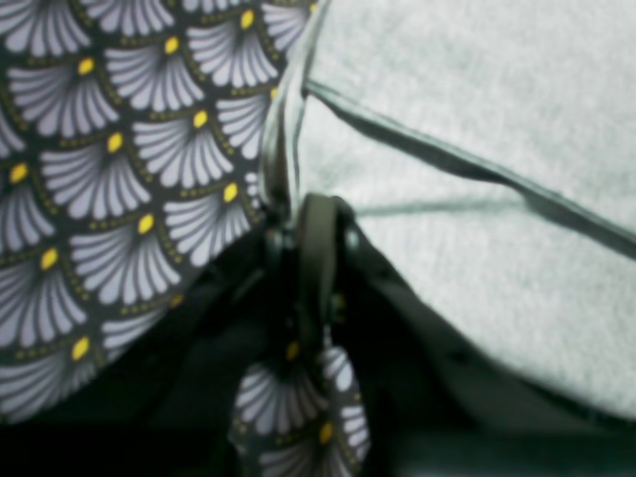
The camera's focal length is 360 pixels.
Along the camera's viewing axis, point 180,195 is 111 mm out.
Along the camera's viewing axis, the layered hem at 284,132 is 117 mm out.
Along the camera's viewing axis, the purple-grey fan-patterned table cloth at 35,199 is 101 mm out.
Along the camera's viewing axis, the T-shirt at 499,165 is 133 mm out.
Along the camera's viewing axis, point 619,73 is 163 mm out.
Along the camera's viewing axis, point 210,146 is 116 mm out.
